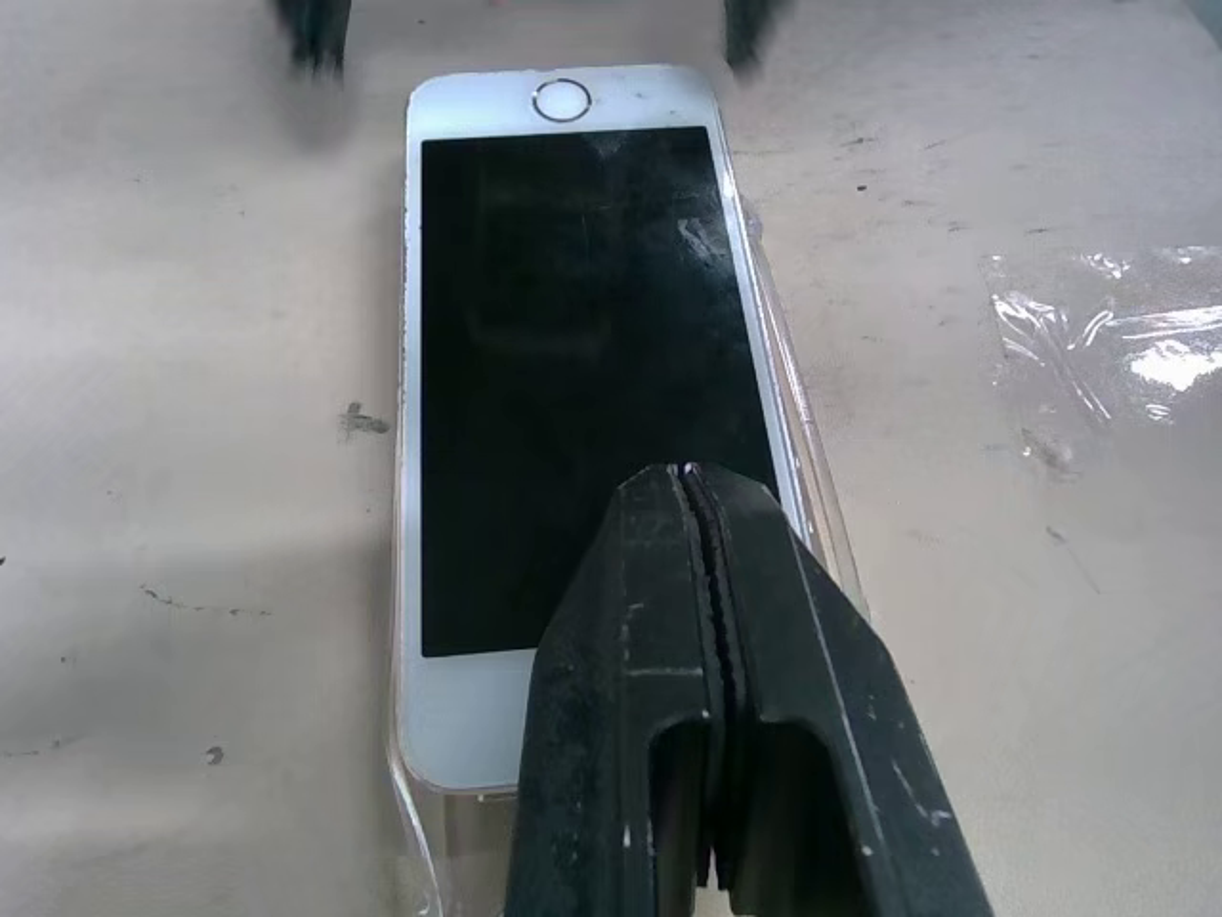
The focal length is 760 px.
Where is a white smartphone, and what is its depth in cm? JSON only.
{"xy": [583, 329], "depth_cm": 11.6}
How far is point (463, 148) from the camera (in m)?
0.128
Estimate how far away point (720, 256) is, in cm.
12.3
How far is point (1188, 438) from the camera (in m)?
0.125
